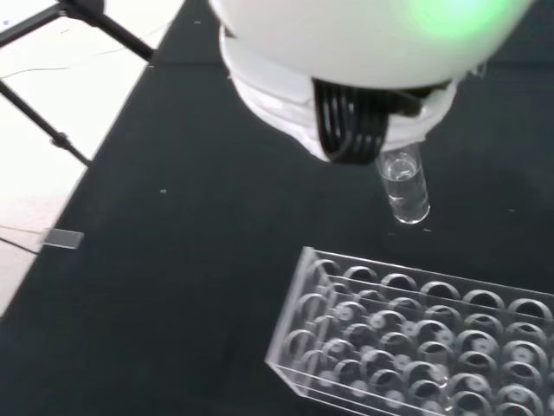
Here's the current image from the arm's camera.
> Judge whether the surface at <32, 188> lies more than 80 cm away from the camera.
yes
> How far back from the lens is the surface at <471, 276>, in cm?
Somewhere near 39 cm.
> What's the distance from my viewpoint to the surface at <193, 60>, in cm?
About 62 cm from the camera.
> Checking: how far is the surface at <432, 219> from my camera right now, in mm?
Around 419 mm.
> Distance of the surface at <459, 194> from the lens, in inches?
The surface at <459, 194> sits about 17 in away.
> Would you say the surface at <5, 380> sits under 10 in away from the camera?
no
